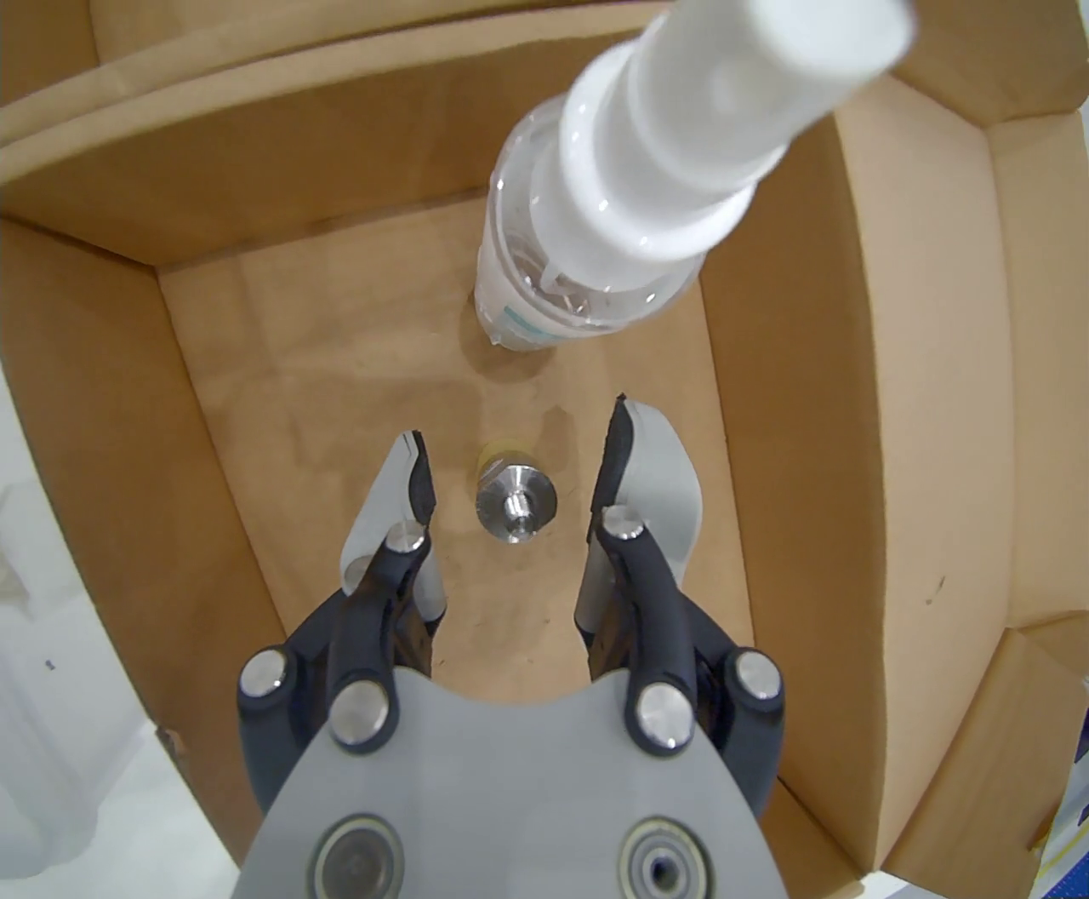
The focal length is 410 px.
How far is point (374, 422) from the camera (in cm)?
15.7
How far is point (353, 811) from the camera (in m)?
0.047
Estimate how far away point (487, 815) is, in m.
0.048
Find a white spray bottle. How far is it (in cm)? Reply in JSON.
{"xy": [614, 191], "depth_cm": 4.6}
